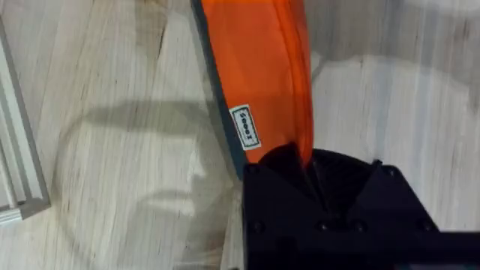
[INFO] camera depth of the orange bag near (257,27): 204 millimetres.
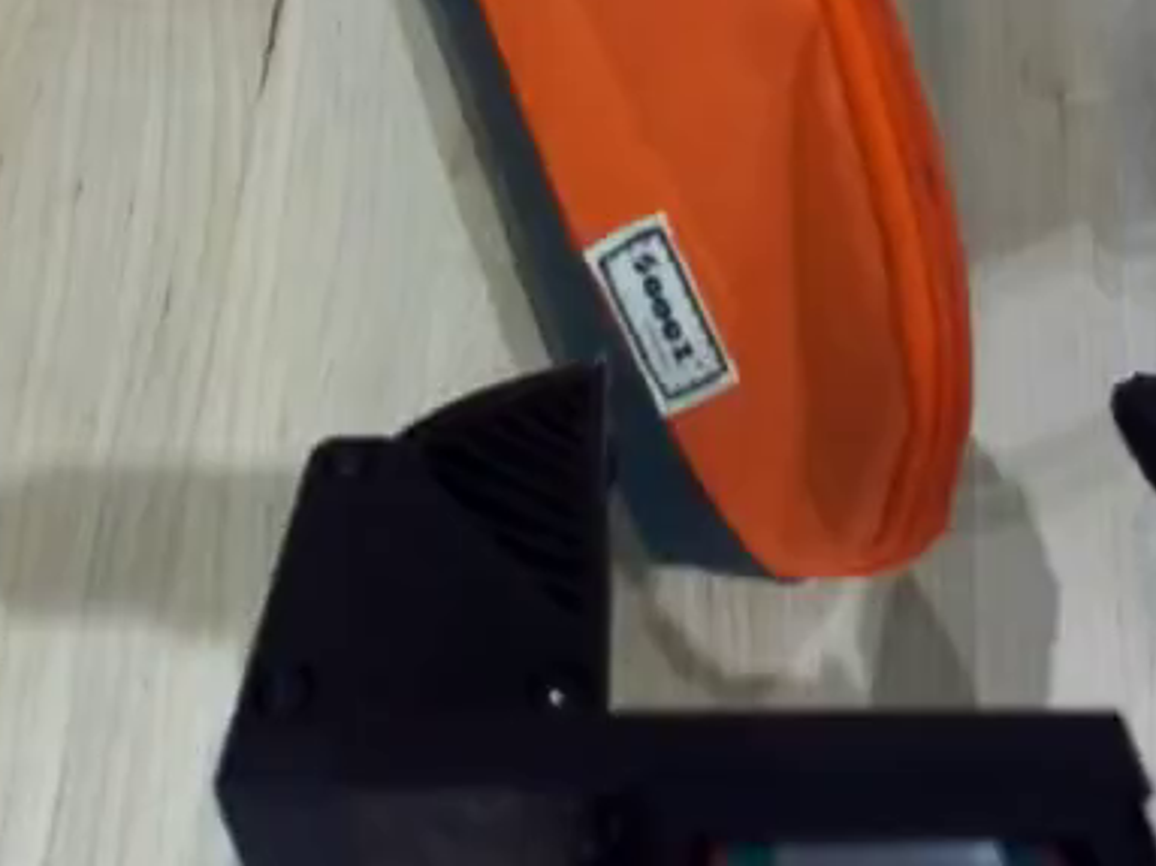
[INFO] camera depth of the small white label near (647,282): 218 millimetres.
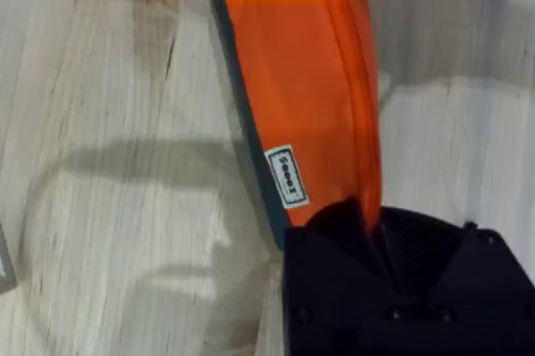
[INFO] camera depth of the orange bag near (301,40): 202 millimetres.
